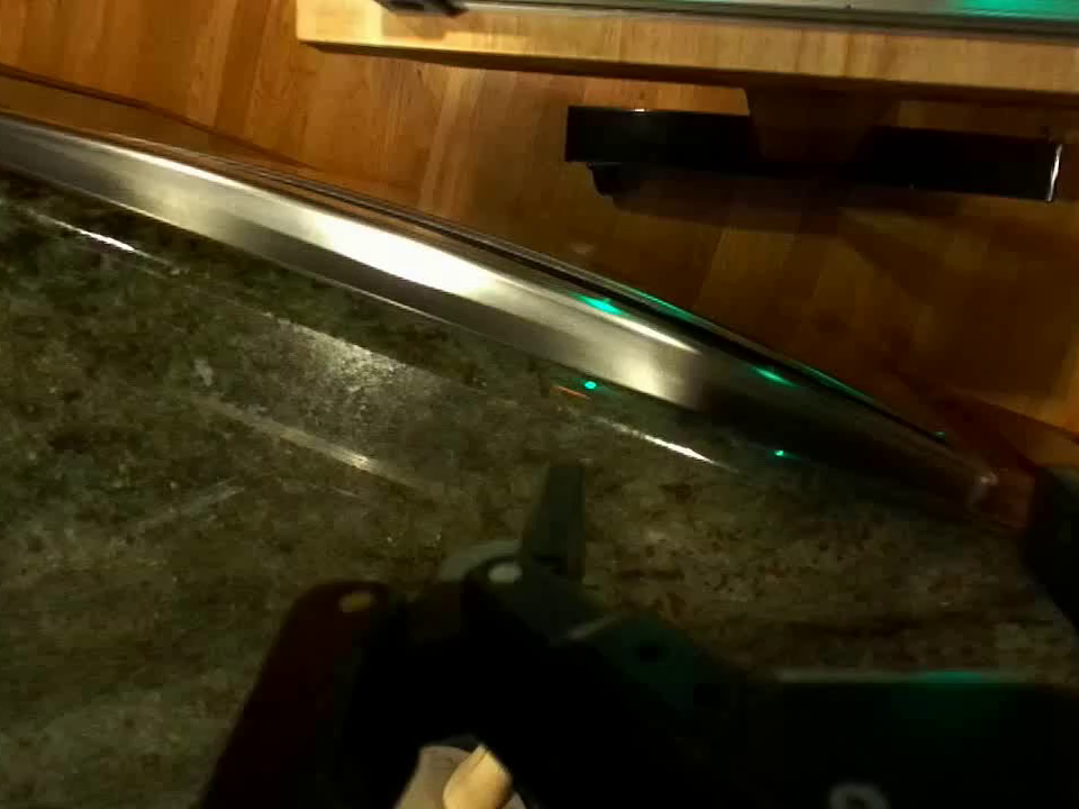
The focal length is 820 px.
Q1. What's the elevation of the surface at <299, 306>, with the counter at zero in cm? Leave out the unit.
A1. 0.0

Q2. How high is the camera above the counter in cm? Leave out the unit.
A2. 30.7

